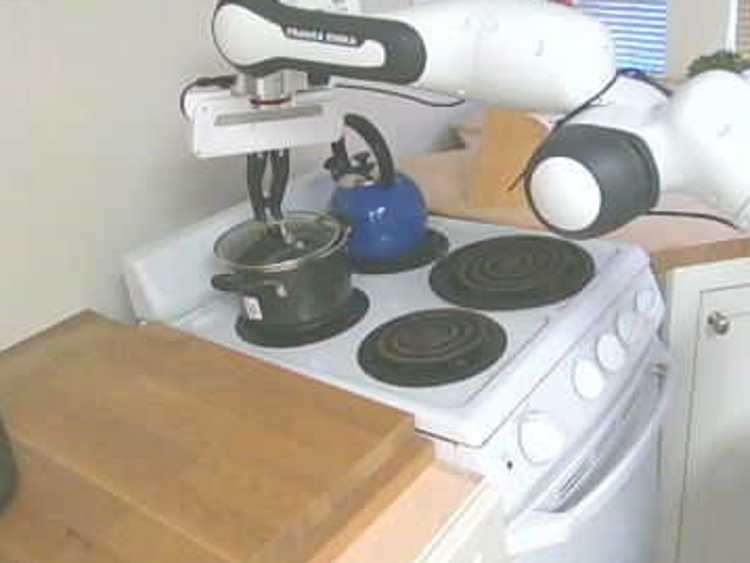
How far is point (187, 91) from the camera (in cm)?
99.5
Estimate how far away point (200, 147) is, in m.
1.01
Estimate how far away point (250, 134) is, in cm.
103.9
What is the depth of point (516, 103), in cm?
79.5
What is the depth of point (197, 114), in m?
1.00
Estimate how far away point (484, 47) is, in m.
0.77
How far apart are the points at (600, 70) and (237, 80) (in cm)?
46.3
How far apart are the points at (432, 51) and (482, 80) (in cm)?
5.5
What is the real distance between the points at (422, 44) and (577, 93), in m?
0.15
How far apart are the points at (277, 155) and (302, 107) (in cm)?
7.1
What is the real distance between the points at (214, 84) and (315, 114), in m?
0.13
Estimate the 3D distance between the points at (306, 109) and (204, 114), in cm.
13.1
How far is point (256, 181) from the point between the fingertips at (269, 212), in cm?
5.7
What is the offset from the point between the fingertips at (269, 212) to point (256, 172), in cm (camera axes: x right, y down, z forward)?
-0.7, -5.0, -4.5
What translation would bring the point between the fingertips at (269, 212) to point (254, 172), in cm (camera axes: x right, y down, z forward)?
-1.0, -5.0, -4.6
